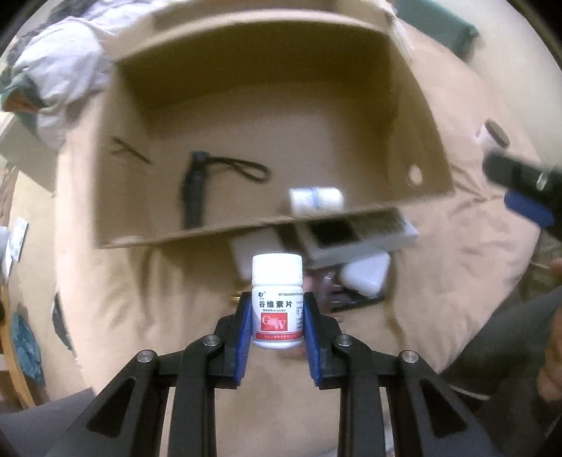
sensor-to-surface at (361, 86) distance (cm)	22.8
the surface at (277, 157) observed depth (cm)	23.6
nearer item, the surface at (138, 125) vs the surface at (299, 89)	surface at (138, 125)
